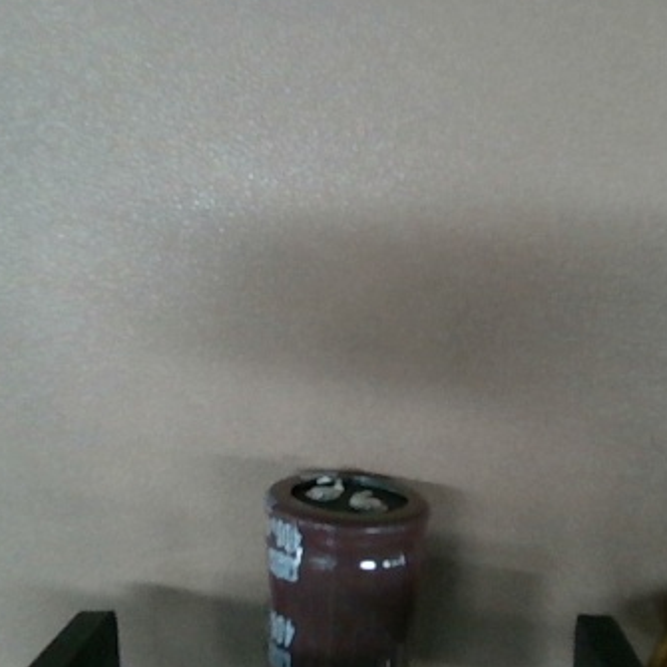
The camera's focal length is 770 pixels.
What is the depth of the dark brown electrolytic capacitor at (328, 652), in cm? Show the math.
Real span ≈ 2.5 cm
Edge pixels: (267, 649), (406, 658)
Apparent span = √((406 - 267)² + (658 - 649)²) = 139 px
Depth = focal length × real span / apparent span = 770 × 2.5 / 139 = 13.8 cm
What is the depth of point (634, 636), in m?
0.158
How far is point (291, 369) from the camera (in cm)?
15.2
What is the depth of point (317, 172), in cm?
14.7
